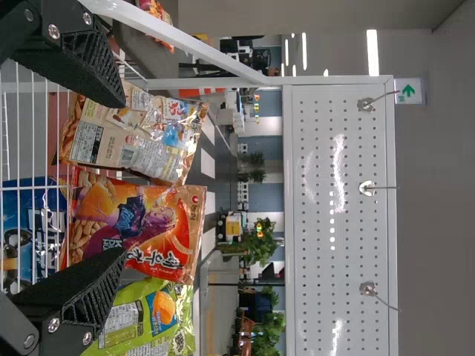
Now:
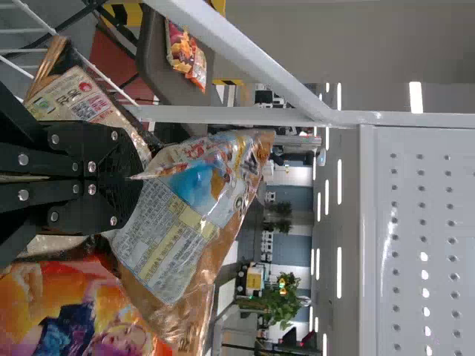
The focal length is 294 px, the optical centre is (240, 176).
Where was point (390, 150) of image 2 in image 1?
[300, 99]
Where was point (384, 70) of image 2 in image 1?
[338, 19]
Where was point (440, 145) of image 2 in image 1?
[326, 94]
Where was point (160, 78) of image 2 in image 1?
[135, 43]
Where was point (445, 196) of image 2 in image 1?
[329, 122]
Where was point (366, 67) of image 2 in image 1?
[322, 17]
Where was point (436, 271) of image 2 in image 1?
[324, 163]
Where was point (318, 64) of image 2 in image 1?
[277, 16]
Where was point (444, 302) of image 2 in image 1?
[327, 177]
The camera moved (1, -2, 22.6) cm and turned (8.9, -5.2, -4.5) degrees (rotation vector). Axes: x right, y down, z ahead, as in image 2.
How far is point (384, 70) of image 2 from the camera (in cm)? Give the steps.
Match in image 1: (338, 19)
Lens distortion: small
Corrected for the turn = (338, 19) rotated by (-8.9, 5.2, 4.5) degrees = (371, 78)
Disparity in x = 371 - 384 = -13 px
Pixels from centre = 371 - 240 = 131 px
Depth = (focal length * move right - pixels from centre * move ahead) / disparity = (294 * 1 - 131 * 22.6) / (-13) = (294 - 2960.6) / (-13) = -2666.6 / (-13) = 205.1 cm
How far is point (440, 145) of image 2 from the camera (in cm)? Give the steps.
Match in image 1: (326, 94)
Lens distortion: small
Corrected for the turn = (326, 94) rotated by (-8.9, 5.2, 4.5) degrees = (357, 148)
Disparity in x = 357 - 440 = -83 px
Pixels from centre = 357 - 240 = 117 px
Depth = (focal length * move right - pixels from centre * move ahead) / disparity = (294 * 1 - 117 * 22.6) / (-83) = (294 - 2644.2) / (-83) = -2350.2 / (-83) = 28.3 cm
